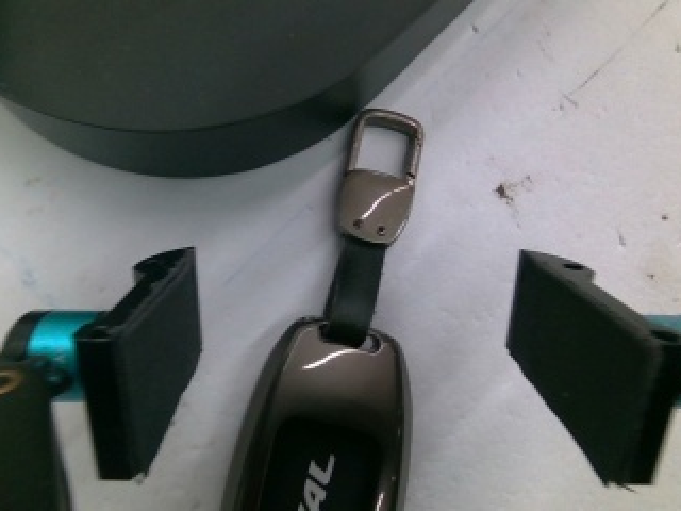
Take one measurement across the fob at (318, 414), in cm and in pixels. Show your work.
Physical span ≈ 3.8 cm
Opposite edges: (247, 414), (409, 414)
Apparent span = 409 - 247 = 162 px
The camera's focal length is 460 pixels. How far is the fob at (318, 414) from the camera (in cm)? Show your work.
Distance = focal length × physical span / apparent span = 460 × 3.8 / 162 = 10.8 cm
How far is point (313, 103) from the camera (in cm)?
11.6
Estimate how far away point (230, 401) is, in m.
0.122
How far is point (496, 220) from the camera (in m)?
0.138
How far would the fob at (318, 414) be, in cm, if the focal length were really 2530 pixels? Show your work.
Distance = focal length × physical span / apparent span = 2530 × 3.8 / 162 = 59.3 cm
